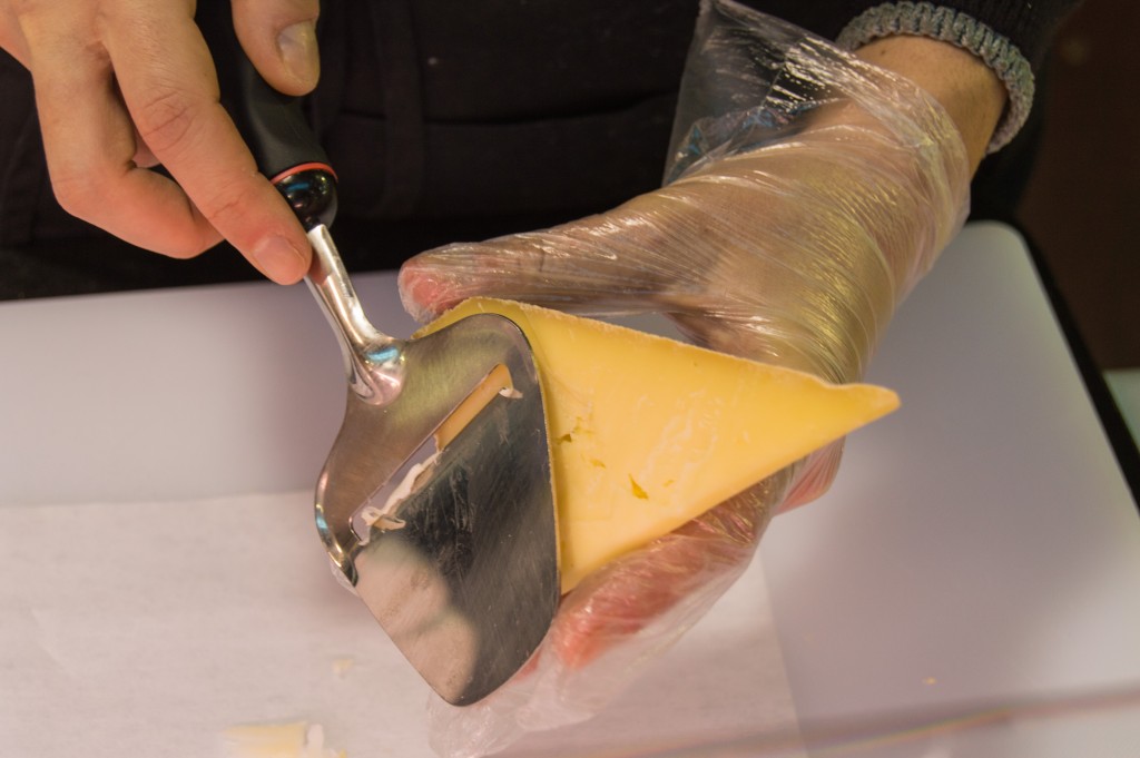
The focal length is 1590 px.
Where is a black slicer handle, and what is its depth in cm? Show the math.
Pixel: (271, 124)
Edges: (199, 5), (330, 224)
Apparent size = sqrt((330 - 199)^2 + (224 - 5)^2) = 255 px
True size: about 6.6 cm
Distance from the camera = focal length * true size / apparent size = 1590 * 6.6 / 255 = 41.2 cm
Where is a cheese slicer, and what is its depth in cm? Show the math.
Pixel: (420, 442)
Edges: (226, 3), (511, 670)
Apparent size = sqrt((511 - 226)^2 + (670 - 3)^2) = 725 px
True size: about 18.0 cm
Distance from the camera = focal length * true size / apparent size = 1590 * 18.0 / 725 = 39.5 cm
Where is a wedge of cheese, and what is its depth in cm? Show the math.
Pixel: (662, 425)
Edges: (423, 330), (888, 412)
Apparent size = sqrt((888 - 423)^2 + (412 - 330)^2) = 472 px
True size: about 11.1 cm
Distance from the camera = focal length * true size / apparent size = 1590 * 11.1 / 472 = 37.4 cm
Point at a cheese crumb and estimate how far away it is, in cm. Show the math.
Pixel: (279, 741)
Edges: (223, 736), (346, 754)
Apparent size = sqrt((346 - 223)^2 + (754 - 736)^2) = 124 px
True size: about 3.4 cm
Distance from the camera = focal length * true size / apparent size = 1590 * 3.4 / 124 = 43.6 cm
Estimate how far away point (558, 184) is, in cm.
54.8
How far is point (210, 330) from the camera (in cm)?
51.1
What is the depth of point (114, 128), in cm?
41.5
